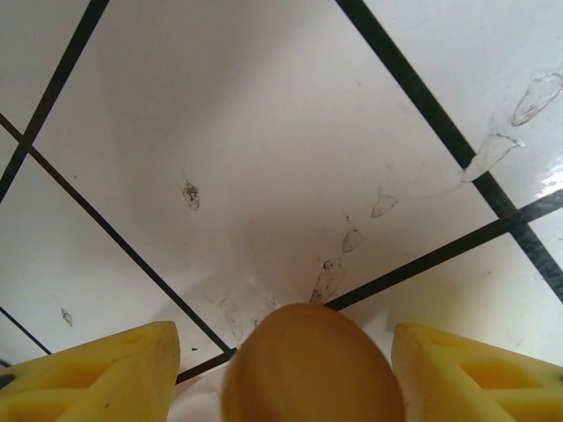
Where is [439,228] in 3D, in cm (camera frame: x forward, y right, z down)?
(8.1, 3.8, 0.4)

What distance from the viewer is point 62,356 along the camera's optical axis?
7.1cm

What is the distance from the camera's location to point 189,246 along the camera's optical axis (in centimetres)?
11.0

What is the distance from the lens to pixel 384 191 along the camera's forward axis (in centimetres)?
8.2

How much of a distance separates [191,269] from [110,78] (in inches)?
2.39

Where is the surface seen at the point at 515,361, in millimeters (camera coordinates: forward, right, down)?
(69, 47, 30)

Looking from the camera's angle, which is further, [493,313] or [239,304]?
[239,304]

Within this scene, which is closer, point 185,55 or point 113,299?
point 185,55

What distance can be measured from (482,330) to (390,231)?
0.037 metres

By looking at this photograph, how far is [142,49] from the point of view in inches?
3.35

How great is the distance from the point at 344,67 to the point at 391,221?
3.7 cm

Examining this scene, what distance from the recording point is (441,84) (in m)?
0.069

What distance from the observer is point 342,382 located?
0.082m

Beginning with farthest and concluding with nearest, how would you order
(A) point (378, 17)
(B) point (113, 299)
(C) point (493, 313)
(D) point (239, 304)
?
(B) point (113, 299)
(D) point (239, 304)
(C) point (493, 313)
(A) point (378, 17)

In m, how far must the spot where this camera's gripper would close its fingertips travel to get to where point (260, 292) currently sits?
0.019

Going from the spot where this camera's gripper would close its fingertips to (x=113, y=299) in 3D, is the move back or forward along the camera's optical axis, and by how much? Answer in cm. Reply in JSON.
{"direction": "forward", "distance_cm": 4.2}

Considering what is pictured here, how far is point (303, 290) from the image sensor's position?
4.06 inches

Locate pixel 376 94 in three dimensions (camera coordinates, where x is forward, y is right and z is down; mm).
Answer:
(73, 20, -25)

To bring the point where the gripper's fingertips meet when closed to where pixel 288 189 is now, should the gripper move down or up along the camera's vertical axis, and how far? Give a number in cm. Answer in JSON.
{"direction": "up", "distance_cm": 4.0}

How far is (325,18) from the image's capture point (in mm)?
70

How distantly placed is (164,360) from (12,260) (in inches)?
4.19

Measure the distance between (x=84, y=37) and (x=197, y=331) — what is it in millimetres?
99

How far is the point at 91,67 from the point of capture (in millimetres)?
92

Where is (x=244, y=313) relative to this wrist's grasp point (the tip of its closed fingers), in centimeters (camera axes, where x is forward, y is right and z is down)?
(2.2, -1.3, -0.1)

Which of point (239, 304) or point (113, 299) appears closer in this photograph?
point (239, 304)

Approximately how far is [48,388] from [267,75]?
7.6 centimetres

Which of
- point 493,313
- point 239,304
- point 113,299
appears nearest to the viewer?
point 493,313
